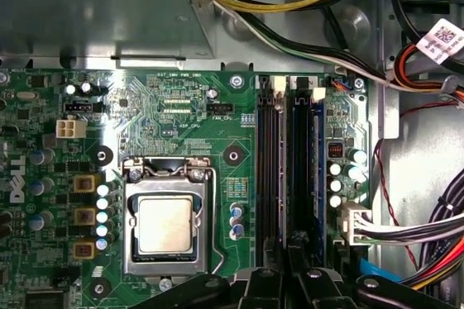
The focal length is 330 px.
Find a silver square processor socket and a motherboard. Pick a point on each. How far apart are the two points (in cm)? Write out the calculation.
Silver square processor socket: at (164, 216), depth ≈ 18.2 cm
Motherboard: at (145, 180), depth ≈ 18.4 cm
Gap across the image ≈ 2.2 cm
Depth gap = 18.4 - 18.2 = 0.2 cm
Straight-line distance = √(gap across the image² + depth gap²) = √(2.2² + 0.2²) = 2.2 cm
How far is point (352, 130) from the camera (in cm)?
19.5
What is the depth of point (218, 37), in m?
0.201
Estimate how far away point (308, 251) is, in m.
0.184
